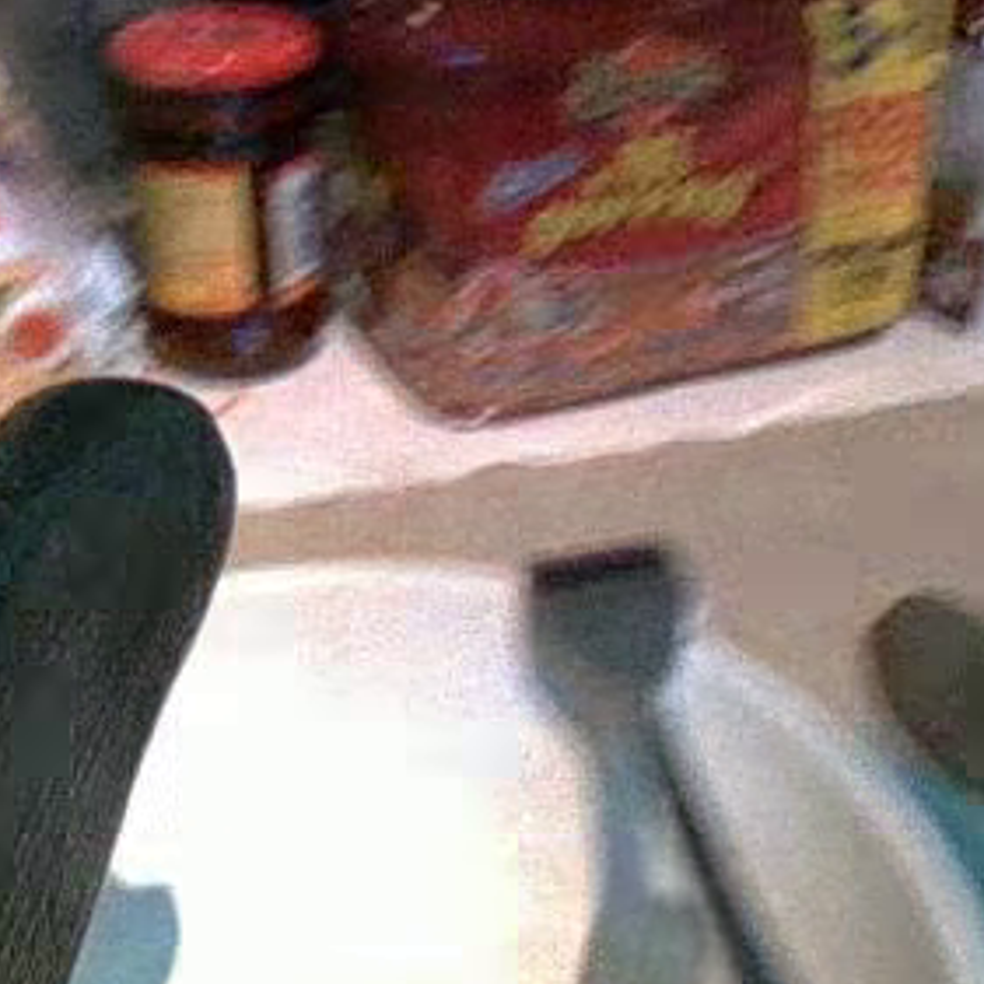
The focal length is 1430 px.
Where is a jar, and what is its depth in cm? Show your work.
Pixel: (218, 82)
Endpoints: (212, 4), (223, 375)
Size in pixels = √((223 - 212)² + (375 - 4)²) = 371 px
Physical size ≈ 11.9 cm
Depth = focal length · physical size / size in pixels = 1430 · 11.9 / 371 = 45.9 cm
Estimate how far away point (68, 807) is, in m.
0.077
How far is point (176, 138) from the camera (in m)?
0.431
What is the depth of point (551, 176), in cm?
41.6
